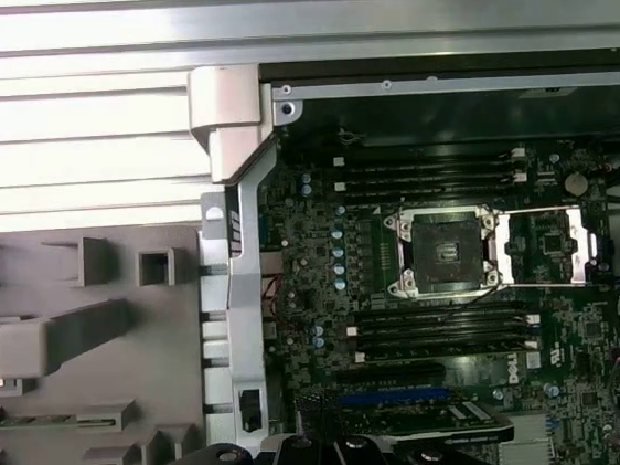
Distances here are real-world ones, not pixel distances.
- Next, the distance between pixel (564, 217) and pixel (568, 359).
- 5 inches or so.
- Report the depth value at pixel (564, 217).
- It's 15 inches away.
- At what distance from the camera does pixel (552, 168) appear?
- Close to 15 inches.
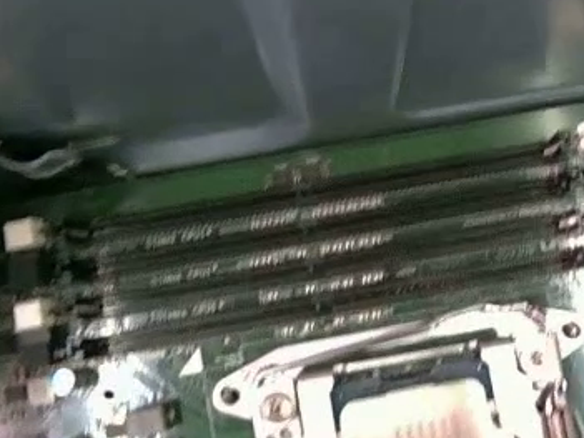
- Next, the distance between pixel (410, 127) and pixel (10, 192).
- 4 inches or so.
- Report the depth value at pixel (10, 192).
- It's 7 inches away.
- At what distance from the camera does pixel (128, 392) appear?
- Close to 7 inches.
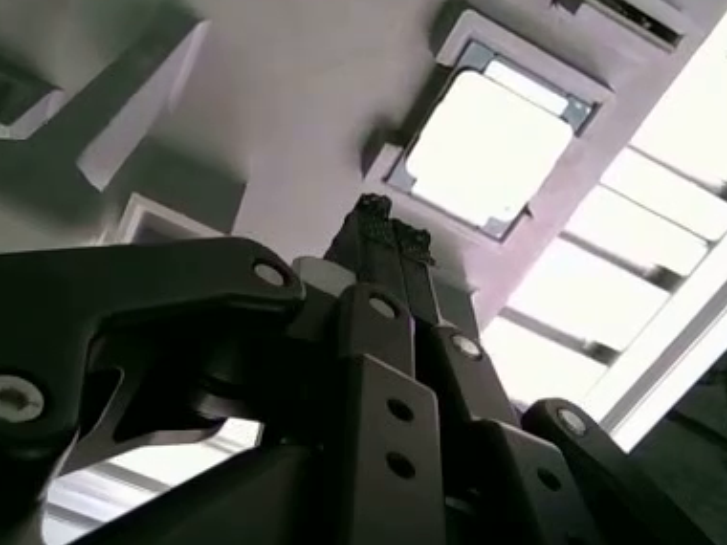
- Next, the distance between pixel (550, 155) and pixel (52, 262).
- 7 inches or so.
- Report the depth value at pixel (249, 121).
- It's 10 inches away.
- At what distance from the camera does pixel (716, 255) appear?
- Close to 12 inches.
